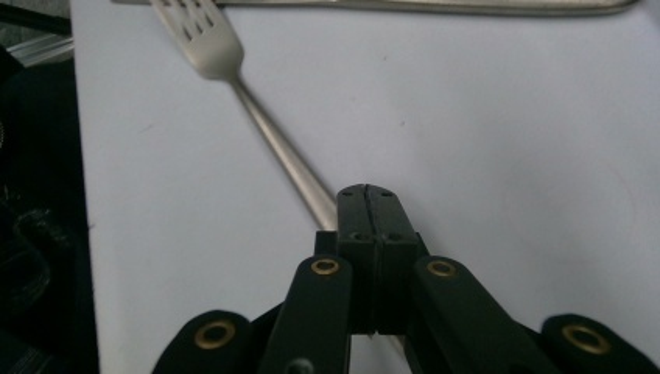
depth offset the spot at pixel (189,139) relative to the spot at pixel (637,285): 3.7 cm.
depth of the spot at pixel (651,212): 10.3 cm.
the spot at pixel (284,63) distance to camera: 13.9 cm.
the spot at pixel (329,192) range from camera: 11.5 cm.
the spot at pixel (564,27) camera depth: 12.5 cm.
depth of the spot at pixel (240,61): 14.1 cm.
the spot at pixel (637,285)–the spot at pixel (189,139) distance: 15.7 cm.
